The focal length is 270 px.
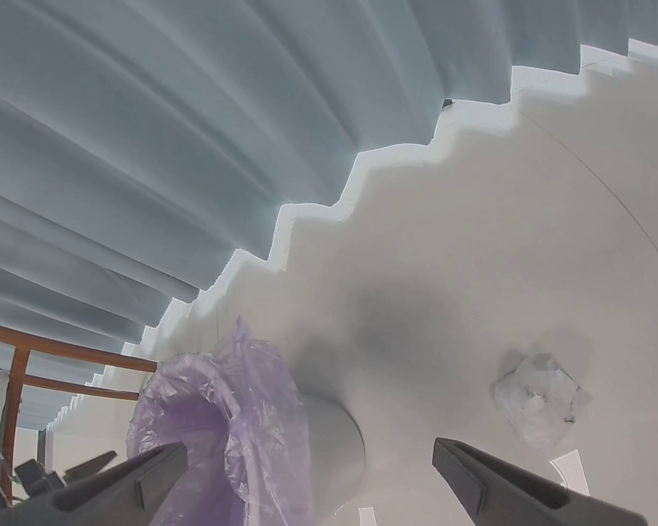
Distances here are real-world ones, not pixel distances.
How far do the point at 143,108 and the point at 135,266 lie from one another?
12.80 inches

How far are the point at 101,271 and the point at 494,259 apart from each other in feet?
2.711

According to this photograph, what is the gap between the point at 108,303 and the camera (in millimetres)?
579

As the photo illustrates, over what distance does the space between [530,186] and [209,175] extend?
0.543m

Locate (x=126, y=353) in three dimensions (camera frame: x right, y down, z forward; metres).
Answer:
(-0.760, 0.312, 0.802)

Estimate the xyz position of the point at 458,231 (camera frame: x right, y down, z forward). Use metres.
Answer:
(0.201, -0.053, 0.404)

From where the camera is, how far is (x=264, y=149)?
444 millimetres

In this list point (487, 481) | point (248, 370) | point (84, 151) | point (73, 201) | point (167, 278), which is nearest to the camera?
point (487, 481)

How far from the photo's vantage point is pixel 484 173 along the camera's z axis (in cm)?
42.6

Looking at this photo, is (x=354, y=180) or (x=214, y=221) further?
(x=354, y=180)

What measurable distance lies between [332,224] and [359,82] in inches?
10.45

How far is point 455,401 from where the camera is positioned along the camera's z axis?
29.4 cm

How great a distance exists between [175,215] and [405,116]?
0.490 m

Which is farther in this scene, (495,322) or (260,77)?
(260,77)

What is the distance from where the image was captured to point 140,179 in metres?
0.357

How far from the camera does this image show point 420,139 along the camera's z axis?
0.476 m

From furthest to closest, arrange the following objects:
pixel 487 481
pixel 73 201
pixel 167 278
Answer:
pixel 167 278 > pixel 73 201 > pixel 487 481

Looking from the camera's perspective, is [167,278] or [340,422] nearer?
[340,422]

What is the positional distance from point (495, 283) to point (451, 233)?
107mm

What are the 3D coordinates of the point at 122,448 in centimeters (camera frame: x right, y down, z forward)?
(-72.7, 61.8, 62.8)

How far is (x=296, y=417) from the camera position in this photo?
17.9 cm

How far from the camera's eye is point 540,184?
1.194ft

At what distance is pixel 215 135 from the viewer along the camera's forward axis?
45.1 cm
